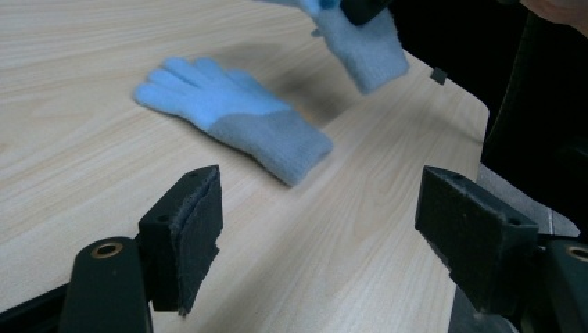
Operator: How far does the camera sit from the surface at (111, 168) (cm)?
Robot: 15.8 cm
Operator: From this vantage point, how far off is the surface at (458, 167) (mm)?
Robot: 286 mm
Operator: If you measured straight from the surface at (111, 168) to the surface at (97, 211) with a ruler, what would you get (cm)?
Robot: 2.6 cm
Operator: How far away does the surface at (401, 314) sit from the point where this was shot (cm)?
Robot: 16.3 cm
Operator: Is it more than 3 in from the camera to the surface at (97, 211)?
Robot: yes
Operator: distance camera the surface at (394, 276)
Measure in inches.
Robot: 7.0 in
